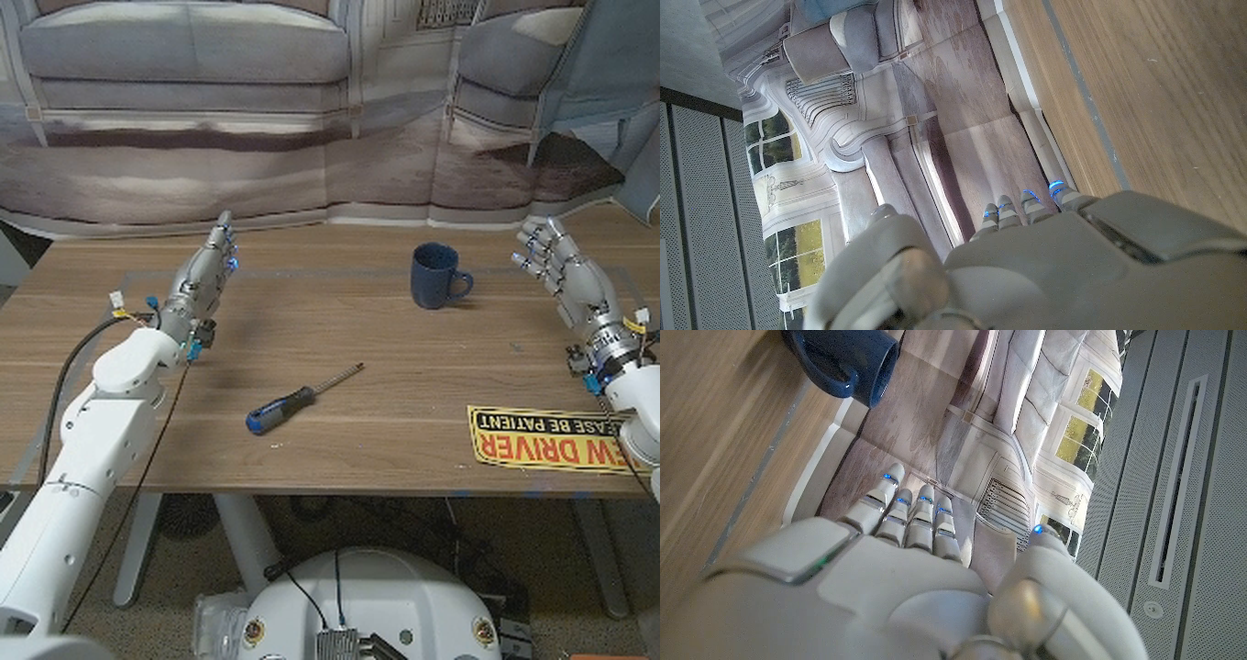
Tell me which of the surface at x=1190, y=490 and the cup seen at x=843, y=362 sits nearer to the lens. The cup seen at x=843, y=362
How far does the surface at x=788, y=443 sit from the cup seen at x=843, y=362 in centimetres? About 18 centimeters
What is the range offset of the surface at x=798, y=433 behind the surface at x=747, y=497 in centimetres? About 5 centimeters
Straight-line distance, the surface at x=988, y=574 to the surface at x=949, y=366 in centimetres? About 52 centimeters
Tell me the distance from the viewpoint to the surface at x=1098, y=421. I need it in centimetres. About 74 centimeters
